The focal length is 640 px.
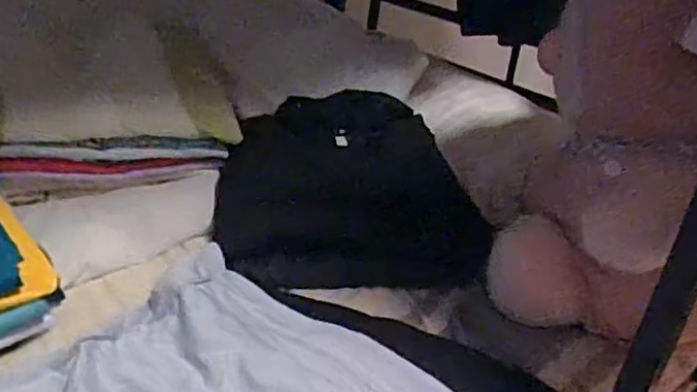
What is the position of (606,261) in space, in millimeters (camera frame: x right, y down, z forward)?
(250, 63, 620)

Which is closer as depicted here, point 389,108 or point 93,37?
point 93,37

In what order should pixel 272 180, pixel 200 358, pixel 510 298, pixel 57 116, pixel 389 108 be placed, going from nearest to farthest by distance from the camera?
pixel 200 358 → pixel 510 298 → pixel 57 116 → pixel 272 180 → pixel 389 108

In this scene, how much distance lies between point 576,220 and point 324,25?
1.818ft

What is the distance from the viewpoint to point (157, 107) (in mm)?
786

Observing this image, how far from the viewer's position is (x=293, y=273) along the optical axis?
0.718 metres

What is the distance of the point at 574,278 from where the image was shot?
63.7 centimetres

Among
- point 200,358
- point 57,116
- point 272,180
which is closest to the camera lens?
point 200,358

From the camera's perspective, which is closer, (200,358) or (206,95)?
(200,358)

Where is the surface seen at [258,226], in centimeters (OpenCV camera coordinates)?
(-10.9, 3.7, 77.1)

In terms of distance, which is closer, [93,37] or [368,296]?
[368,296]

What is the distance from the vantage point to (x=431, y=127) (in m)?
0.935

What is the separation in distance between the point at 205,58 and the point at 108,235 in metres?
0.320

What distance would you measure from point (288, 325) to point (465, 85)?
1.853 ft

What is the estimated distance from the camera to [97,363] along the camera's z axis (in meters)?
0.555

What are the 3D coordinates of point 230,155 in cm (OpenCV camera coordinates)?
(-15.6, -5.4, 84.6)

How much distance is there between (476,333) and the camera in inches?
25.44

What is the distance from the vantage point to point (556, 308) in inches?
25.16

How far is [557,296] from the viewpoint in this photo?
64.1 cm

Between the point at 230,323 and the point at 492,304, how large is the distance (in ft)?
0.887

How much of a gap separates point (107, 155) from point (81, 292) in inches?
7.00

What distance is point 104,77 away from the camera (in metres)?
0.771

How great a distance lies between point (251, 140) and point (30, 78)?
27.4cm
